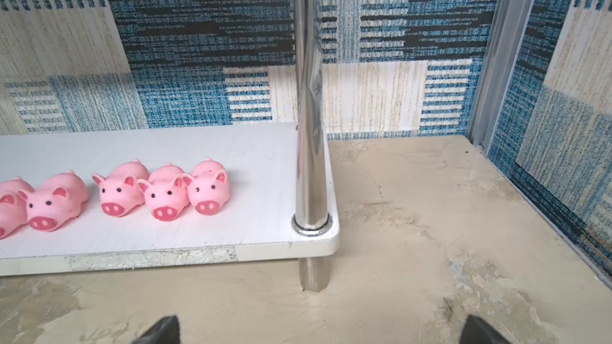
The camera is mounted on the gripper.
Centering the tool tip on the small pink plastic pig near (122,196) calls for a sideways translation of 15.3cm to the left.
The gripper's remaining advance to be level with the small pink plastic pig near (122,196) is 13.4cm.
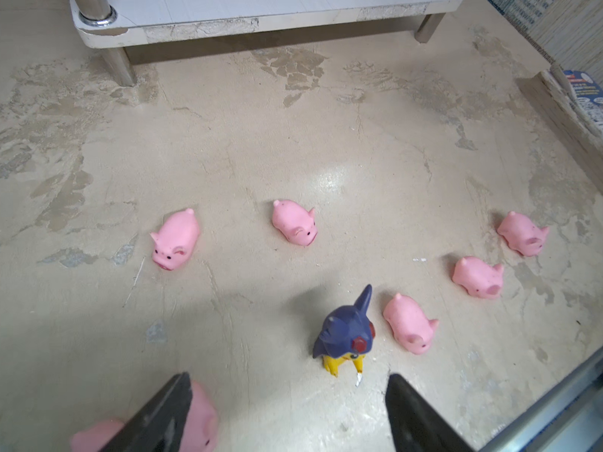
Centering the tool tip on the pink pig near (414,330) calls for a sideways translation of 10.7cm to the right.
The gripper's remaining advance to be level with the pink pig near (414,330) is 8.6cm.
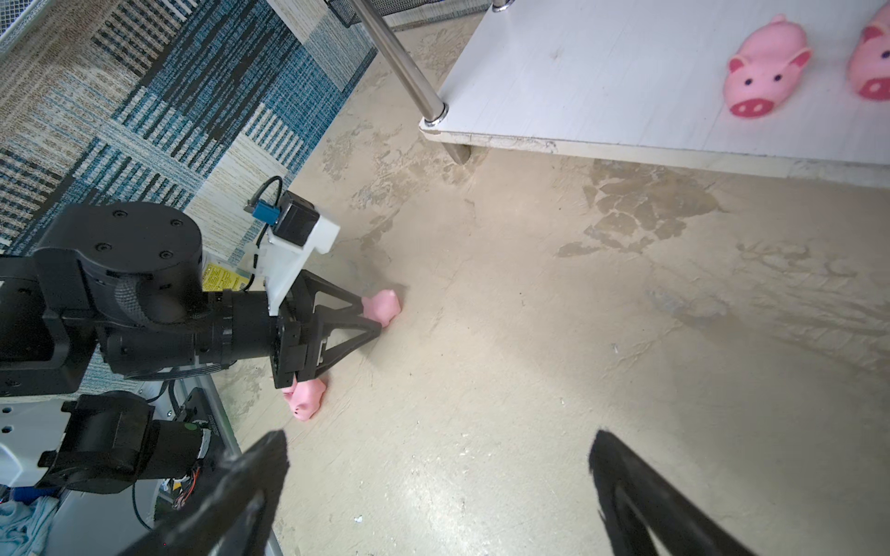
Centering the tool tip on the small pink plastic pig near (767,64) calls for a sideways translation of 17.7cm to the right.
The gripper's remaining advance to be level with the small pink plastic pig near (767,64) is 13.3cm.
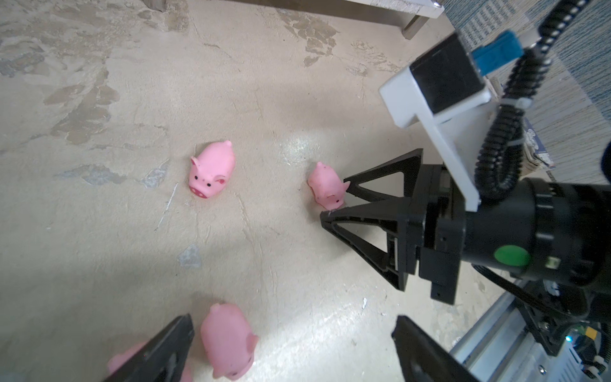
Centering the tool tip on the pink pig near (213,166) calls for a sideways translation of 6.4cm to the left.
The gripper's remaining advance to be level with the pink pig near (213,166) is 10.4cm.
